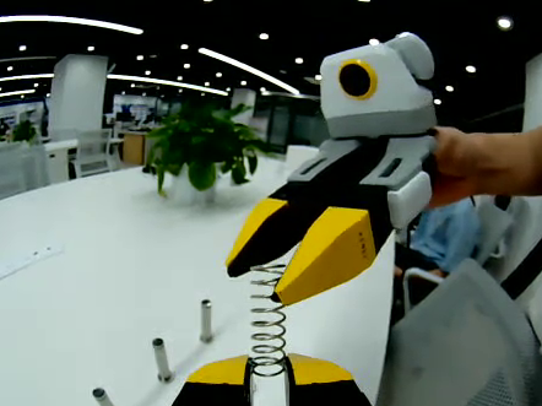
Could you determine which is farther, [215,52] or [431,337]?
[215,52]

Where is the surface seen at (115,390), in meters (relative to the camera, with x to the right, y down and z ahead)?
(-0.156, 0.182, 0.174)

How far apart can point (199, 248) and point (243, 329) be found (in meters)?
0.233

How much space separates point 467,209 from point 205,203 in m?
1.065

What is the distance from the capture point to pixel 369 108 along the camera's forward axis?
0.157 meters

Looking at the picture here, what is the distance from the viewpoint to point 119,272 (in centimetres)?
37.0

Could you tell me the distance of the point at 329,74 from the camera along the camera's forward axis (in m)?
0.164

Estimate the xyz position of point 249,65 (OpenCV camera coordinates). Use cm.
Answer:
(-45.1, -311.9, 528.5)

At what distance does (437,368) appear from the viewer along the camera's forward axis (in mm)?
200

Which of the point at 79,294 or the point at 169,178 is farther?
the point at 169,178

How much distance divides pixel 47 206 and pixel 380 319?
0.906 metres

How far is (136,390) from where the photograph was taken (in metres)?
0.183

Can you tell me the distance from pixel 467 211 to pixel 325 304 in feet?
3.100

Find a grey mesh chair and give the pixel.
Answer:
(473,391)

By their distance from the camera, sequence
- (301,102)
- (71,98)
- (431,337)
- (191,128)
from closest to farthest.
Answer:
(431,337), (191,128), (71,98), (301,102)

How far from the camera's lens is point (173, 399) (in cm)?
18.7

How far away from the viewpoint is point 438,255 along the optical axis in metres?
0.996

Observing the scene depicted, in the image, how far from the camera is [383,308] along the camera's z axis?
0.385m

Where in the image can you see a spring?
(271,319)
